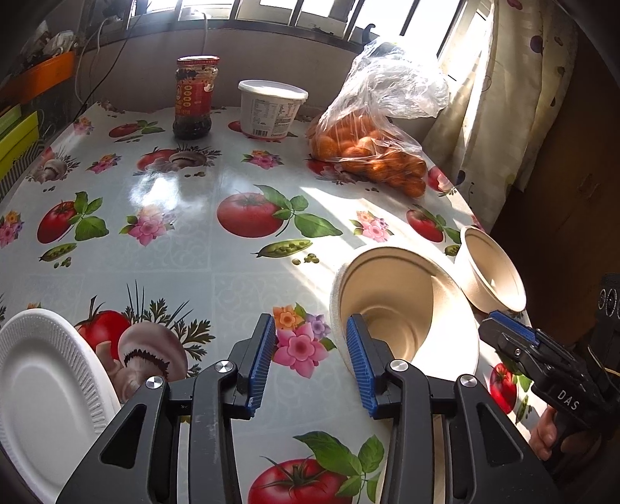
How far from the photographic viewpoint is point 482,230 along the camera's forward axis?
333mm

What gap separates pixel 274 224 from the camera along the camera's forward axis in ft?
0.779

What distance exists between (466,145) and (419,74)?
31.5cm

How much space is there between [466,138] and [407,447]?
25.49 inches

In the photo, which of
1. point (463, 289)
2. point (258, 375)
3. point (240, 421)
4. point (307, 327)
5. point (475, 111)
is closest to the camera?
point (258, 375)

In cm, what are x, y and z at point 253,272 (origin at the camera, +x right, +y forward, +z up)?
(-4.6, 19.5, -1.0)

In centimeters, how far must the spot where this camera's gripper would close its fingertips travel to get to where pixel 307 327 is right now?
5.0

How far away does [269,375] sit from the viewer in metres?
0.147

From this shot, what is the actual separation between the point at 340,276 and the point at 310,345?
5.9 cm

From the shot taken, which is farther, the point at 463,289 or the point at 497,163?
the point at 497,163

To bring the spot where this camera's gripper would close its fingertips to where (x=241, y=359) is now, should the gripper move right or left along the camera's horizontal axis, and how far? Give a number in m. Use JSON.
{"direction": "left", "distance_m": 0.026}

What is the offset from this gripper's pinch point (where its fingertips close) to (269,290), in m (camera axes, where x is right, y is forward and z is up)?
(-0.031, 0.058, 0.010)

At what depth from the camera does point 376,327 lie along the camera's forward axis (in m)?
0.188

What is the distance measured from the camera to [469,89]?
425mm

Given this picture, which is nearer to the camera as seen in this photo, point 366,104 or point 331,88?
point 366,104

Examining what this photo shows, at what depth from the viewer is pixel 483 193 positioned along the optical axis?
0.452m

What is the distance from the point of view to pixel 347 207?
0.948ft

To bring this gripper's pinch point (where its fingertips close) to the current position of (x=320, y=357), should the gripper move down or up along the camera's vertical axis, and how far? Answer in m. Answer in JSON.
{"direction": "down", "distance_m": 0.036}

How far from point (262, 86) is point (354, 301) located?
0.356 meters

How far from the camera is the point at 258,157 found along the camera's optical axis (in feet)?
1.031

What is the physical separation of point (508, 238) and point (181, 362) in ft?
3.626

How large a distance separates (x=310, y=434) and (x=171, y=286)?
149mm

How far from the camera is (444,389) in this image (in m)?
0.063

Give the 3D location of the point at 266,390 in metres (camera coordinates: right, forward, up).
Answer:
(-0.028, 0.140, -0.086)

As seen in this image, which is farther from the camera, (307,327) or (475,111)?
(475,111)

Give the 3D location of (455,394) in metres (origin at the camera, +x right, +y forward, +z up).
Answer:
(0.050, 0.060, -0.046)

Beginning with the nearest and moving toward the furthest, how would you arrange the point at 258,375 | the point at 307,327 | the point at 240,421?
1. the point at 258,375
2. the point at 240,421
3. the point at 307,327
